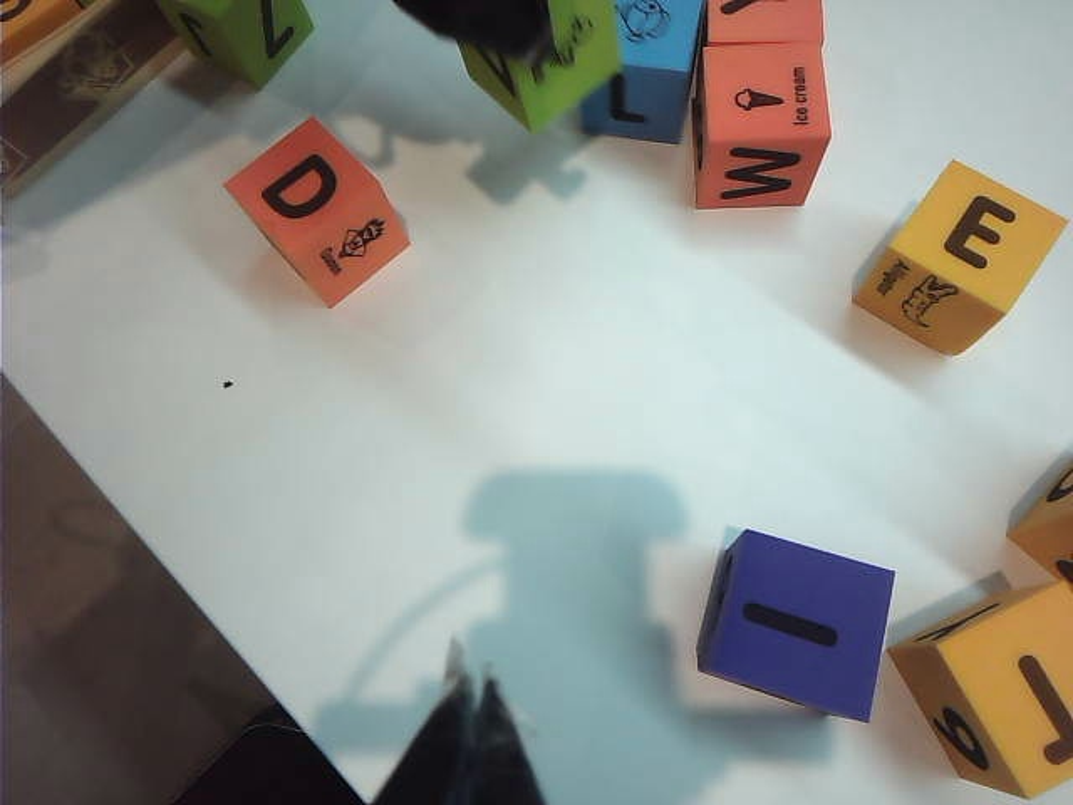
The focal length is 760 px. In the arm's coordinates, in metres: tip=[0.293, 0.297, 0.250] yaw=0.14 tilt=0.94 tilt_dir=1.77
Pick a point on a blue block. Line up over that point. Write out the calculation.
Blue block: pixel (795, 616)
Spot straight below the gripper: (567, 706)
Gap right in the picture ≈ 0.080 m
Gap up in the picture ≈ 0.029 m
Picture right, in the arm's axes = (cos(yaw), sin(yaw)) = (cos(0.14), sin(0.14)) = (0.990, 0.140)
Picture up, in the arm's axes = (-sin(yaw), cos(yaw)) = (-0.140, 0.990)
Move = gap right × picture right + gap up × picture up = 0.080 × (0.990, 0.140) + 0.029 × (-0.140, 0.990) = (0.075, 0.040) m
New position = tip + move = (0.293, 0.297) + (0.075, 0.040) = (0.368, 0.337) m
Distance to move = √(0.075² + 0.040²) = 0.085 m
Lined up before the move (within 0.02 m)? 0.085 ≥ 0.02, so no
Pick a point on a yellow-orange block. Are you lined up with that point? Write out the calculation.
Yellow-orange block: pixel (966, 252)
Spot straight below the gripper: (567, 706)
Gap right in the picture ≈ 0.156 m
Gap up in the picture ≈ 0.166 m
Picture right, in the arm's axes = (cos(yaw), sin(yaw)) = (cos(0.14), sin(0.14)) = (0.990, 0.140)
Picture up, in the arm's axes = (-sin(yaw), cos(yaw)) = (-0.140, 0.990)
Move = gap right × picture right + gap up × picture up = 0.156 × (0.990, 0.140) + 0.166 × (-0.140, 0.990) = (0.131, 0.186) m
New position = tip + move = (0.293, 0.297) + (0.131, 0.186) = (0.424, 0.483) m
Distance to move = √(0.131² + 0.186²) = 0.228 m
Lined up (within 0.02 m)? 0.228 ≥ 0.02, so no
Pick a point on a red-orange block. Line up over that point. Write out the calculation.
Red-orange block: pixel (307, 192)
Spot straight below the gripper: (567, 706)
Gap right in the picture ≈ -0.111 m
Gap up in the picture ≈ 0.202 m
Picture right, in the arm's axes = (cos(yaw), sin(yaw)) = (cos(0.14), sin(0.14)) = (0.990, 0.140)
Picture up, in the arm's axes = (-sin(yaw), cos(yaw)) = (-0.140, 0.990)
Move = gap right × picture right + gap up × picture up = -0.111 × (0.990, 0.140) + 0.202 × (-0.140, 0.990) = (-0.138, 0.184) m
New position = tip + move = (0.293, 0.297) + (-0.138, 0.184) = (0.155, 0.481) m
Distance to move = √((-0.138)² + 0.184²) = 0.230 m
Lined up before the move (within 0.02 m)? 0.230 ≥ 0.02, so no
